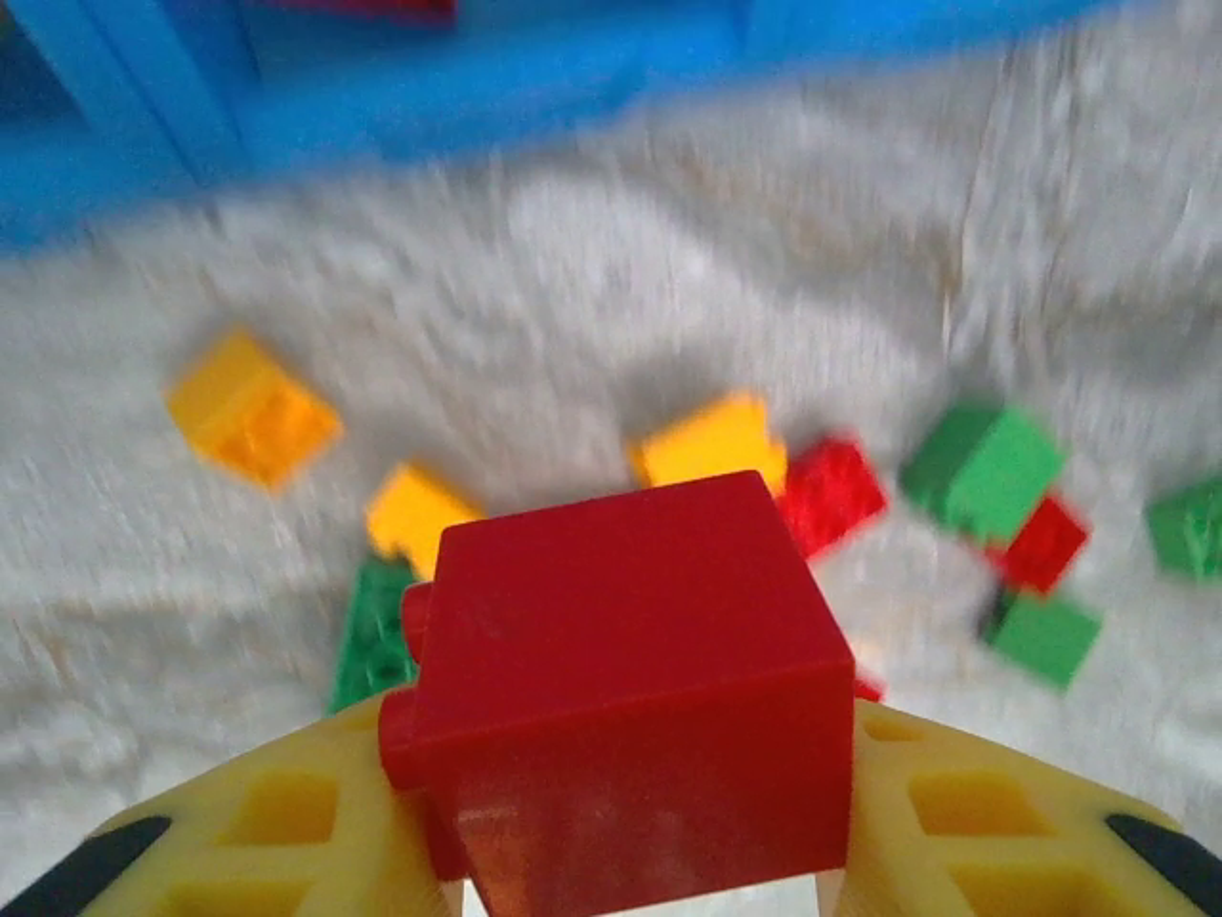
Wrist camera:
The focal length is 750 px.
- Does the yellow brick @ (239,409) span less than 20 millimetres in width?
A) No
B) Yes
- A
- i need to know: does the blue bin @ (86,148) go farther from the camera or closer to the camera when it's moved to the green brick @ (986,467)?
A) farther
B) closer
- A
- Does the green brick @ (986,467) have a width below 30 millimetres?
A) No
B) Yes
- A
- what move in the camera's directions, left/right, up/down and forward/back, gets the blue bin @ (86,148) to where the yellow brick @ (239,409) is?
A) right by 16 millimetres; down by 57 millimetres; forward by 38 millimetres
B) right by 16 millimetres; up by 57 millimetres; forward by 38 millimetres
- A
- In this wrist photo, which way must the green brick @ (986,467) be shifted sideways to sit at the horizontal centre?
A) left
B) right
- A
